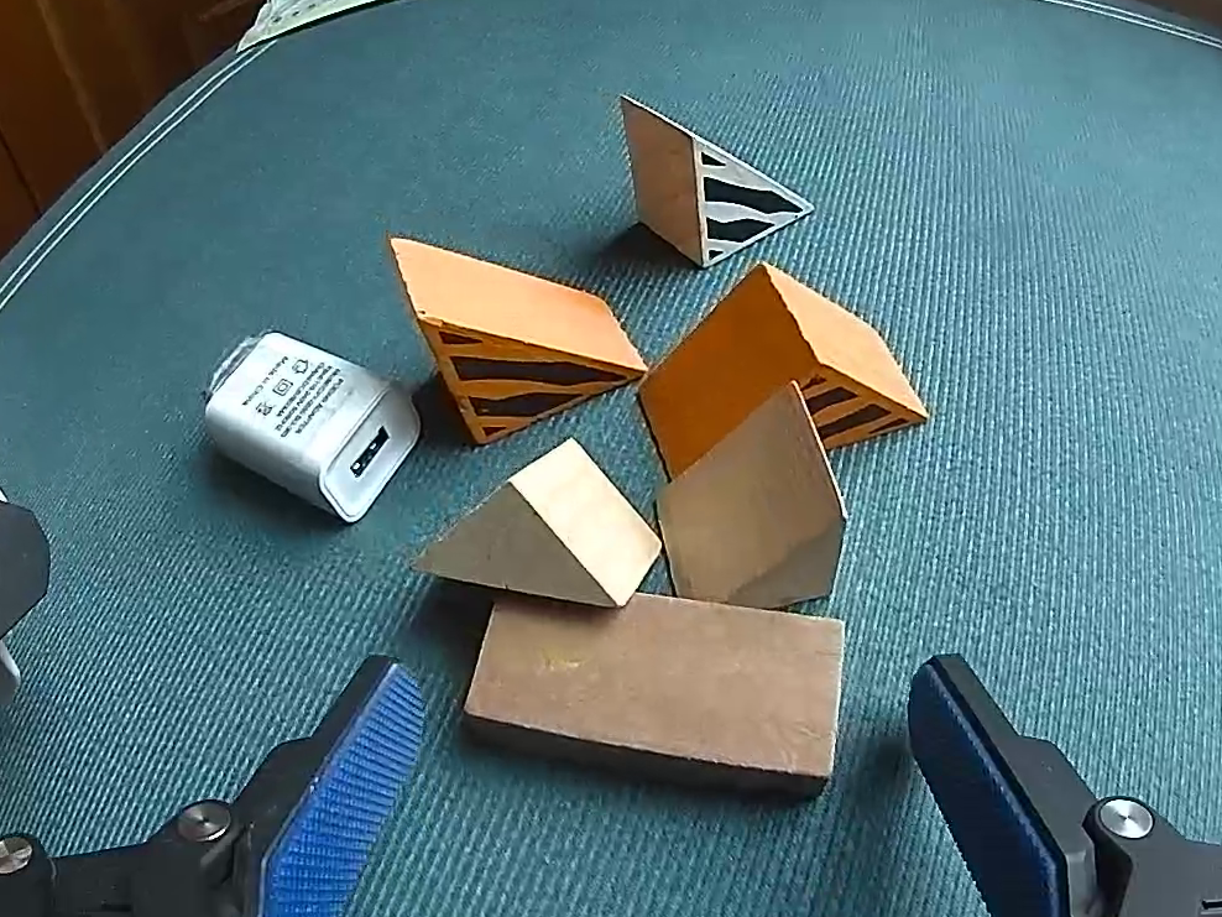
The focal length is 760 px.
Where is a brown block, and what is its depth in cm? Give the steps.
Position in the image: (689, 691)
Edges: (644, 771), (666, 598)
Span in the image = √((666 - 644)² + (771 - 598)²) = 174 px
Real span ≈ 2.9 cm
Depth = focal length · real span / span in the image = 760 · 2.9 / 174 = 12.7 cm
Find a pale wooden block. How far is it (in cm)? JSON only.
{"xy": [751, 524], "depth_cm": 13.1}
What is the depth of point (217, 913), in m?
0.056
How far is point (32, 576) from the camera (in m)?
0.095
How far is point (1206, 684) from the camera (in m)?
0.117
